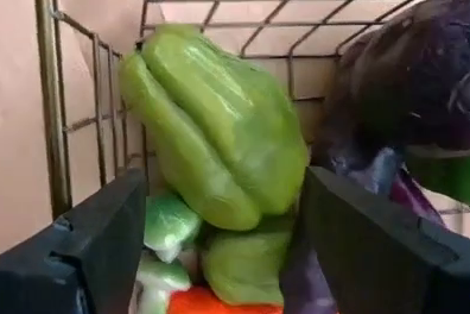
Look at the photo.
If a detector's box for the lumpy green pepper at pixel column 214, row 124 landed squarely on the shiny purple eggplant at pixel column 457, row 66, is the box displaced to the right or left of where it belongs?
right

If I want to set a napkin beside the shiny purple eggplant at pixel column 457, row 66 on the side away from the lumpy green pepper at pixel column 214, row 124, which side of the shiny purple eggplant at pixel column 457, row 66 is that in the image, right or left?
right

